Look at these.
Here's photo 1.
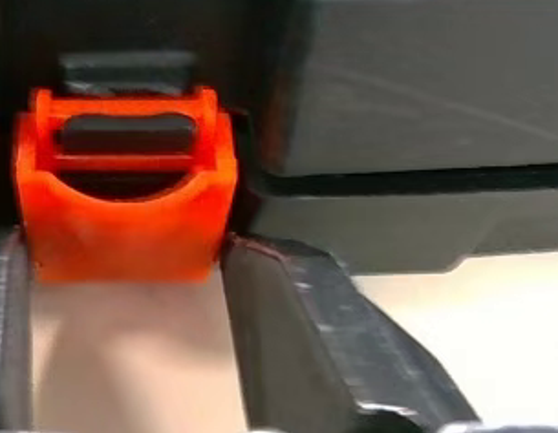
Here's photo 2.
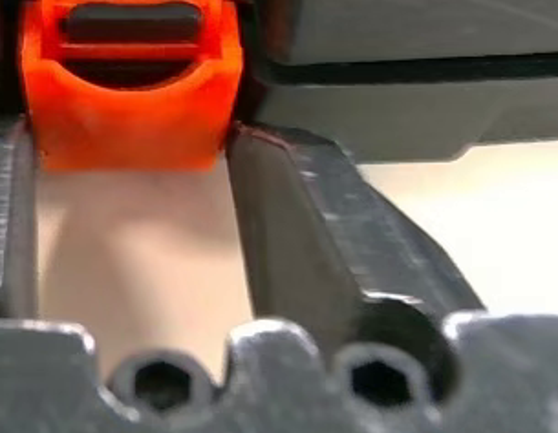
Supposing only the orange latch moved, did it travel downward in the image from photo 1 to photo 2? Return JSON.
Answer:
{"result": "no"}
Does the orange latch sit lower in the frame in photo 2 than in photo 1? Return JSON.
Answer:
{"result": "no"}
